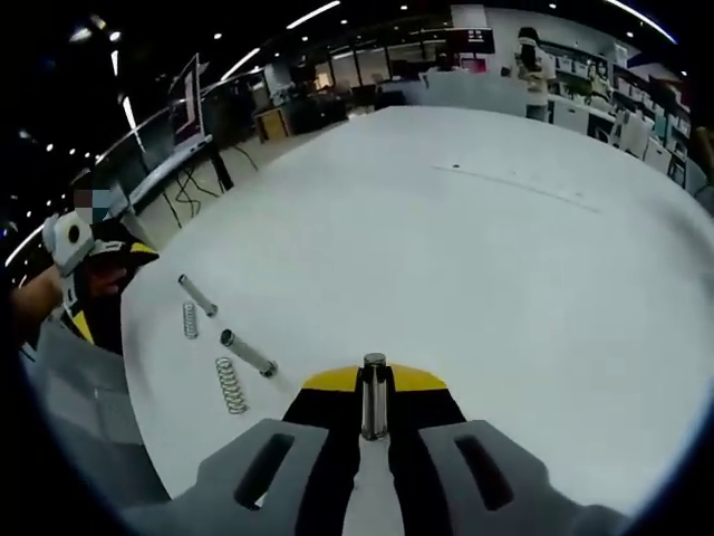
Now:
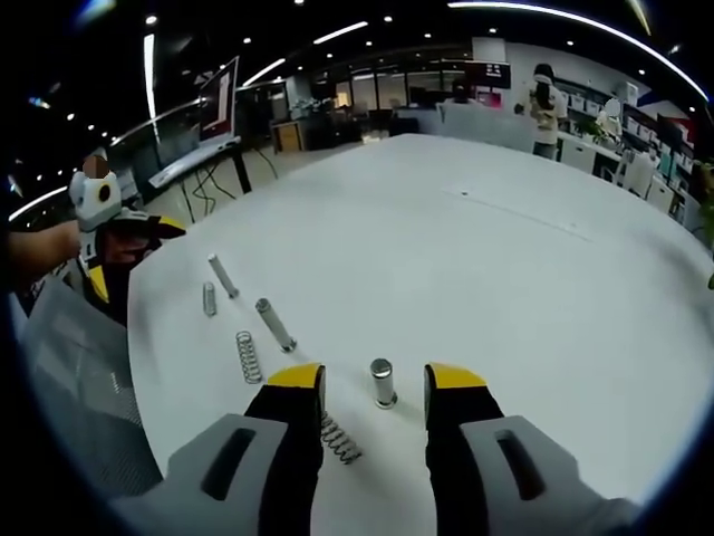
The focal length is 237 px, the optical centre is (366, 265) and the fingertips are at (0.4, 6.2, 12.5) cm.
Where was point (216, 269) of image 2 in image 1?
[190, 290]
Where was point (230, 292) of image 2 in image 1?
[208, 310]
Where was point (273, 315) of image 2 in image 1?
[242, 345]
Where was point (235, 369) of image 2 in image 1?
[219, 398]
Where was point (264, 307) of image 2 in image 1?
[229, 339]
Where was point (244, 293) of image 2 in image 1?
[223, 309]
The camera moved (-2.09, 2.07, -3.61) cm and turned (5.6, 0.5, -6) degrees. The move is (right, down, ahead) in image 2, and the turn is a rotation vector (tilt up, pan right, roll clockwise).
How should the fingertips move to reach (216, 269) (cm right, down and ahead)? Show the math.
Match in image 1: (190, 290)
Lens distortion: too large to triangulate
Estimated depth ≈ 22.7 cm
Right of the camera ≈ -16.7 cm
Down from the camera ≈ 0.5 cm
From the fingertips = (right, down, depth) - fingertips = (-16.7, 0.5, 22.7) - (0.4, 6.2, 12.5) = (-17.1, -5.7, 10.2) cm
Between the fingers? no
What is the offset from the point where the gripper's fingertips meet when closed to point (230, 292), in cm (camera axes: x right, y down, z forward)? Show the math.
Match in image 1: (208, 310)
Lens distortion: too large to triangulate
Estimated depth ≈ 24.9 cm
Right of the camera ≈ -16.3 cm
Down from the camera ≈ 3.2 cm
From the fingertips = (right, down, depth) - fingertips = (-16.3, 3.2, 24.9) - (0.4, 6.2, 12.5) = (-16.7, -3.0, 12.4) cm
Between the fingers? no
